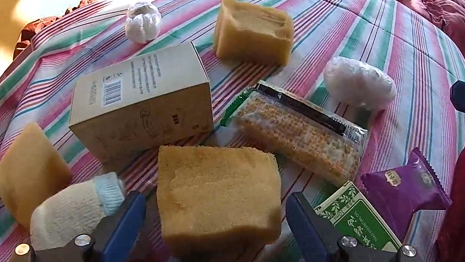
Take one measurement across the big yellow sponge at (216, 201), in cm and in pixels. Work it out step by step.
Real span ≈ 6.5 cm
Edge pixels: (157, 201), (280, 201)
Span in pixels = 280 − 157 = 123 px
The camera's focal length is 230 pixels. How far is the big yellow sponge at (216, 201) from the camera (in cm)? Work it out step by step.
Depth = focal length × real span / span in pixels = 230 × 6.5 / 123 = 12.2 cm
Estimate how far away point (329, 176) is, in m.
0.14
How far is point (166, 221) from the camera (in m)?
0.10
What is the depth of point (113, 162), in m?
0.17
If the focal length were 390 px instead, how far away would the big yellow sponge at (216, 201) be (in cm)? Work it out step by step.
Depth = focal length × real span / span in pixels = 390 × 6.5 / 123 = 20.6 cm
